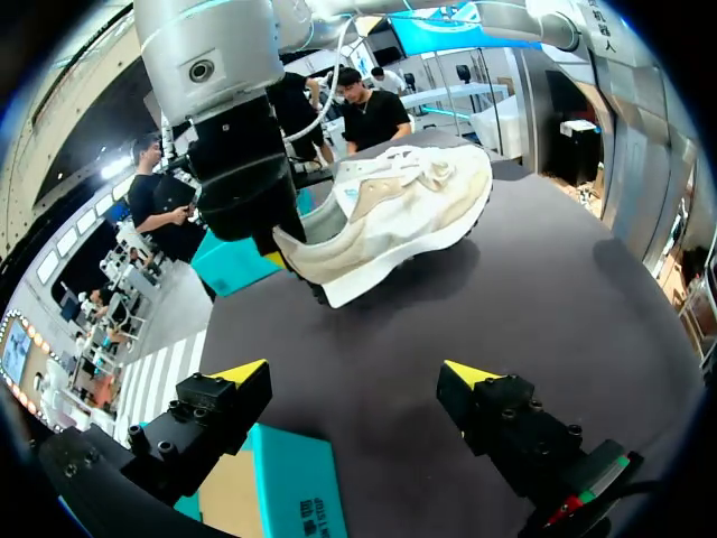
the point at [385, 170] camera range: 23.4 centimetres.
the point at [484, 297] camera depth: 32.3 centimetres.
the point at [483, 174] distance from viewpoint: 23.9 centimetres.
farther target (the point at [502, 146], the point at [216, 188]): The point at [502, 146].
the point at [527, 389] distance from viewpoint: 6.2 centimetres.
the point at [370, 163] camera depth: 24.8 centimetres.
